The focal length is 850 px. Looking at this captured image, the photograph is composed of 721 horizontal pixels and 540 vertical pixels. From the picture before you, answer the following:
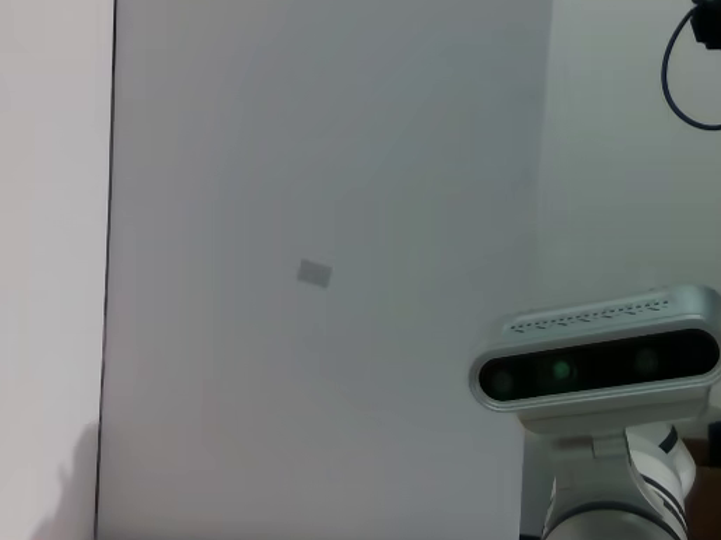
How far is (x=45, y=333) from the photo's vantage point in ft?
2.278

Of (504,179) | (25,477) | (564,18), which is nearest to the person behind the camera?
(25,477)

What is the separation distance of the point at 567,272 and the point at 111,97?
2018 mm

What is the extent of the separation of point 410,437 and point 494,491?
0.091 m

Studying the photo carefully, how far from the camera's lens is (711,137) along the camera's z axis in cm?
251.9

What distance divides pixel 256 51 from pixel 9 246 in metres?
0.288

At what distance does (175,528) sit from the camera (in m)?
0.815

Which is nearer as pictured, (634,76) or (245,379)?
(245,379)

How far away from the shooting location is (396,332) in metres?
0.783

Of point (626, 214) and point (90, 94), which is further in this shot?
point (626, 214)

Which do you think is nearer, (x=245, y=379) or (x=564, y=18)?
(x=245, y=379)

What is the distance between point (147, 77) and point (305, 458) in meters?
0.384

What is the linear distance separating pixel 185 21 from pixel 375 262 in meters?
0.281

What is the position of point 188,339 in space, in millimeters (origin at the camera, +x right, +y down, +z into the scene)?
(-163, 66, 803)

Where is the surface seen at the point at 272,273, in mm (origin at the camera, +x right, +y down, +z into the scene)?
(-82, 3, 791)

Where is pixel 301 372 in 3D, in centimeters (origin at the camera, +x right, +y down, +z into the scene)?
(-5.5, 9.6, 79.4)

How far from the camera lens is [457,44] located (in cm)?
76.2

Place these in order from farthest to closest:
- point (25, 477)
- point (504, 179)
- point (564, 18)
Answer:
point (564, 18), point (504, 179), point (25, 477)

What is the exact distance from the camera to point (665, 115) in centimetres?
252.1

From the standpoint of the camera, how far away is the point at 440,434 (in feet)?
2.575

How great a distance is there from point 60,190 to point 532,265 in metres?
0.412

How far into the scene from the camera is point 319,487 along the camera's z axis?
0.798 m

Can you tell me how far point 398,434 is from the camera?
0.788m
